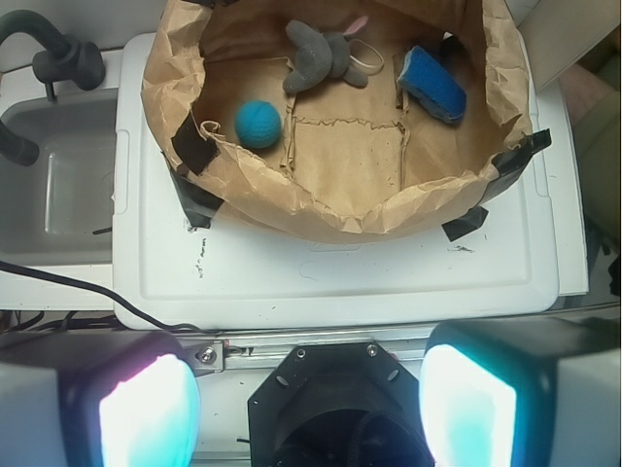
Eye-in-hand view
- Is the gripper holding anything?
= No, the gripper isn't holding or touching anything.
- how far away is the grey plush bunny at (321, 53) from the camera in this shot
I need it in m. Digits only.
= 0.270
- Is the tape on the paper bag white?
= No, the tape on the paper bag is black.
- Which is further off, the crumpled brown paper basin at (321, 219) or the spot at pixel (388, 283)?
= spot at pixel (388, 283)
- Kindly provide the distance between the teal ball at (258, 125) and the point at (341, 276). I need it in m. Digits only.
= 0.152
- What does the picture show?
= An open brown paper bag holding a few small items sits on a white surface beside a grey sink, with gripper parts visible at the bottom.
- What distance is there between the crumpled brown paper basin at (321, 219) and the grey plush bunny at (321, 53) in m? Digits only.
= 0.181
